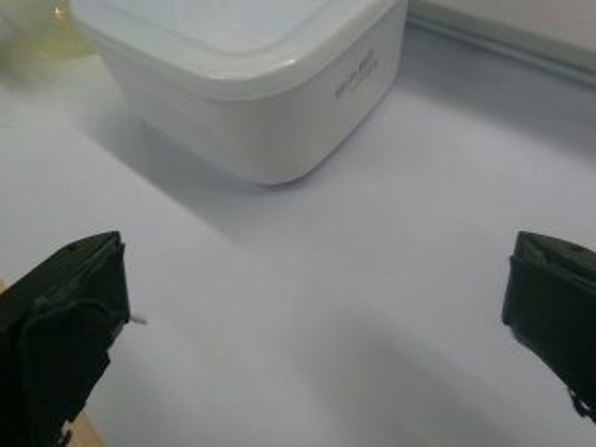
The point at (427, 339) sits 6 in from the camera.
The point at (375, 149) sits 7 in from the camera.
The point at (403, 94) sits 8 in from the camera.
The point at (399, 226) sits 6 in from the camera.
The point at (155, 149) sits 8 in from the camera.
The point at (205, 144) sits 7 in from the camera.
